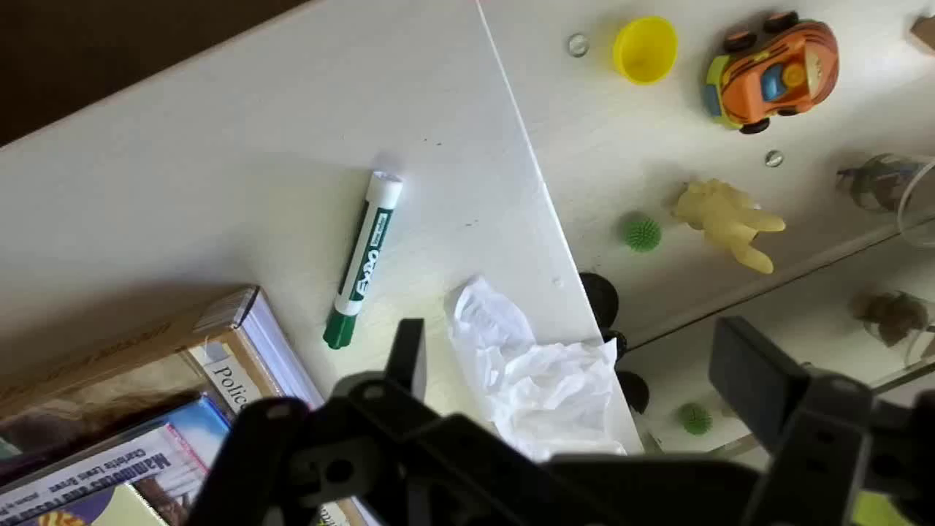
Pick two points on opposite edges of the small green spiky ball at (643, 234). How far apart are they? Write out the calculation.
Physical size ≈ 4.0 cm
Edge pixels: (624, 234), (661, 234)
Apparent size = 661 − 624 = 37 px
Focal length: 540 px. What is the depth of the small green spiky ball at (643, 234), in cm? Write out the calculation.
Distance = focal length × physical size / apparent size = 540 × 4.0 / 37 = 58.4 cm
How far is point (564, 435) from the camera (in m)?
0.414
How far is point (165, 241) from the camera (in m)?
0.352
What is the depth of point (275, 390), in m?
0.344
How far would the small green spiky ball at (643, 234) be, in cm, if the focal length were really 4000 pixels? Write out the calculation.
Distance = focal length × physical size / apparent size = 4000 × 4.0 / 37 = 432.4 cm
